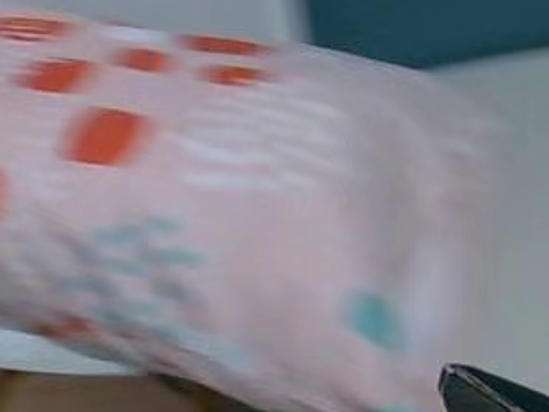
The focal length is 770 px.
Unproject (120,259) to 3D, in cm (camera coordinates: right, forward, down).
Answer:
(-10.3, 51.1, 3.5)

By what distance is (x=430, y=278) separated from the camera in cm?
53.7

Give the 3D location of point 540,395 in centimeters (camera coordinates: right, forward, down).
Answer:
(3.2, 10.0, 2.4)

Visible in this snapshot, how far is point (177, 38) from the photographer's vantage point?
0.662 meters

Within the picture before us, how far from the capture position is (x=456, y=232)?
0.594 meters

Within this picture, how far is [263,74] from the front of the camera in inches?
23.49

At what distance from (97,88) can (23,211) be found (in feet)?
0.379

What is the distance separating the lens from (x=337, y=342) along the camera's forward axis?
1.590 ft

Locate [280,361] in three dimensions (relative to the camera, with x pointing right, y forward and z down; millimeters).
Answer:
(3, 498, 100)

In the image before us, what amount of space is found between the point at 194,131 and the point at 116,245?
9.8 centimetres

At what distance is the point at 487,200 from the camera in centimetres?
64.0

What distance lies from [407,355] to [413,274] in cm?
6.4

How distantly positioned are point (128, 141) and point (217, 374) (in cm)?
17.3

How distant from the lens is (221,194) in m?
0.519

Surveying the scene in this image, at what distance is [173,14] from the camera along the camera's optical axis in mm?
831

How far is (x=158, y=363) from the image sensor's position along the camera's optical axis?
54.8 cm
